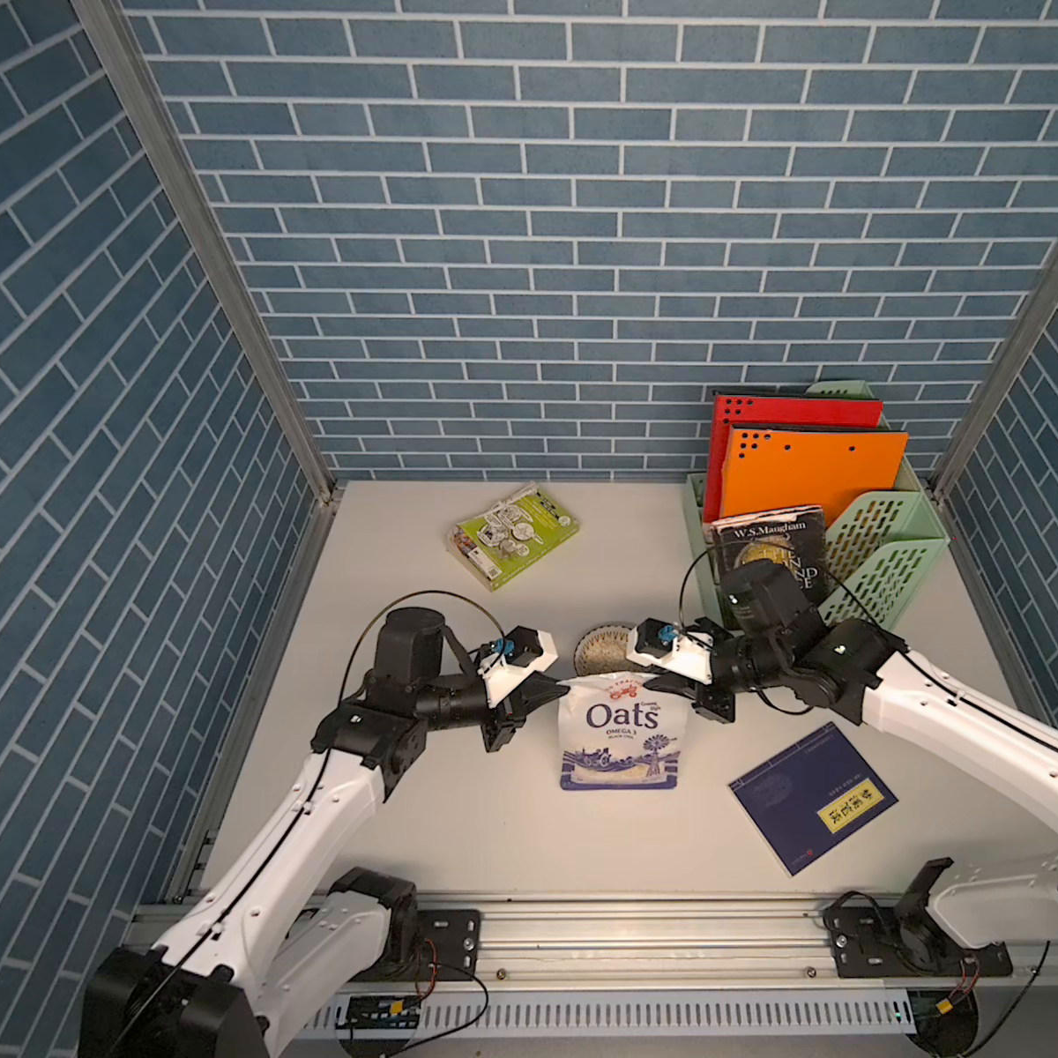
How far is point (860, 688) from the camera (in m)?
0.536
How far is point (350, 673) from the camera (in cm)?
60.0
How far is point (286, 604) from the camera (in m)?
1.115
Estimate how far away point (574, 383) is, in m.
1.098
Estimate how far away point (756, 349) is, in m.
1.042
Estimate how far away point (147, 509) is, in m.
0.794
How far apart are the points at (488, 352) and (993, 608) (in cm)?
96.3
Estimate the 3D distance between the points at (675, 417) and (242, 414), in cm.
69.9
